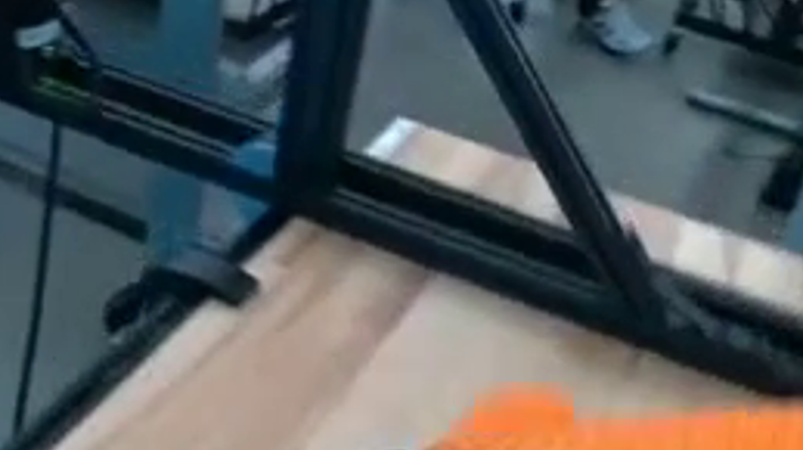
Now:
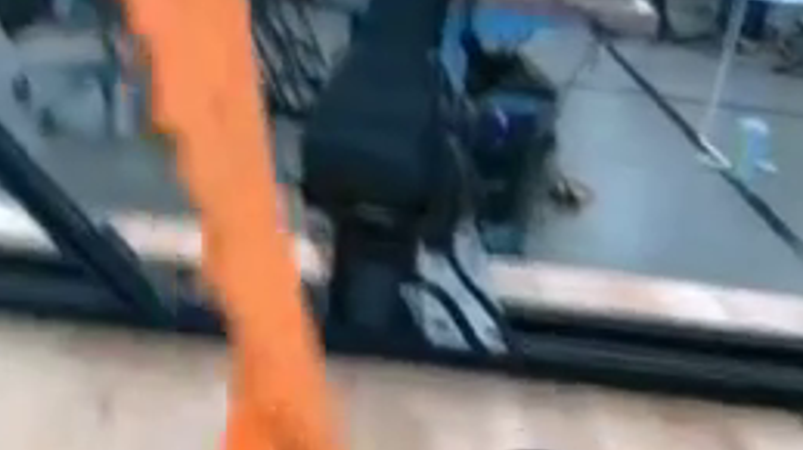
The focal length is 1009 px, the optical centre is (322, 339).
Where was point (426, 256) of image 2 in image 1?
out of view
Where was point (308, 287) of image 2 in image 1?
out of view
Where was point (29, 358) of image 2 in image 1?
[524, 352]
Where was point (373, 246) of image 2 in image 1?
out of view
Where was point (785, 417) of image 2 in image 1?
out of view
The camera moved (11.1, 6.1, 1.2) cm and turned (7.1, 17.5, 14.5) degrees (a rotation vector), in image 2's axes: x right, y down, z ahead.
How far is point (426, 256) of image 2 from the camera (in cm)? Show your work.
In image 1: out of view, so can't triangulate
Estimated depth ≈ 59.6 cm
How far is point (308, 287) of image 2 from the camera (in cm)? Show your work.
In image 1: out of view, so can't triangulate
Estimated depth ≈ 63.5 cm
